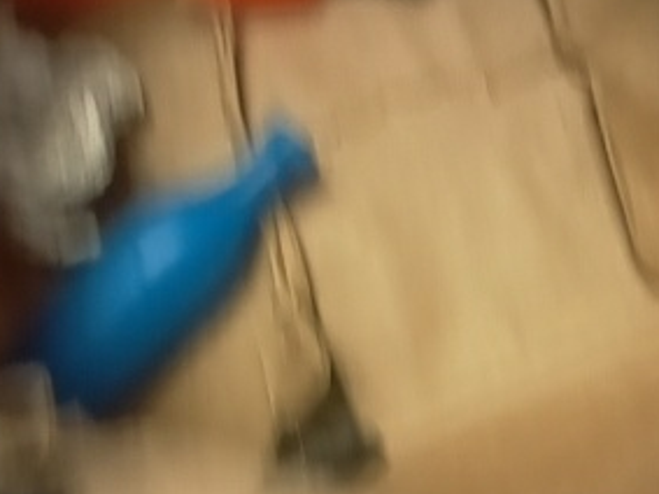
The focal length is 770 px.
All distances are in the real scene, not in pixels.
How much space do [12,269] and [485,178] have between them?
14.1 cm

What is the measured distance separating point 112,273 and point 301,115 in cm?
7.8

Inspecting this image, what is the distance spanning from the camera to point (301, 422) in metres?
0.24

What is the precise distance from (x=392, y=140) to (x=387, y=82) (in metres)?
0.02

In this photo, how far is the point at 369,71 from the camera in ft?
0.83

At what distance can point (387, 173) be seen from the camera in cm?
24.7

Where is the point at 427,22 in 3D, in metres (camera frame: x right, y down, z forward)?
(0.031, -0.072, 0.252)

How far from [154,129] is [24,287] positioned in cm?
6.2

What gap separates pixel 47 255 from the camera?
22.5cm

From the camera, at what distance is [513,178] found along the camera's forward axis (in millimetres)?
244

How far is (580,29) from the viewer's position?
0.800 ft

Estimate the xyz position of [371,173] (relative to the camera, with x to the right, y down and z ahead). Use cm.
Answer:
(1.3, -2.3, 24.8)

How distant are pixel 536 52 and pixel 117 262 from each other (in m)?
0.14

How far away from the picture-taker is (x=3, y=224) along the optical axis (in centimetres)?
22.3

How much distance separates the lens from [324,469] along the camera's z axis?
230mm

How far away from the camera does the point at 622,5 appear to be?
0.24 m

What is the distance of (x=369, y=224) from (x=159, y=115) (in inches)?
2.84

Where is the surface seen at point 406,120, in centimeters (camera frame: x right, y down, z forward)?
(2.4, -4.0, 24.9)
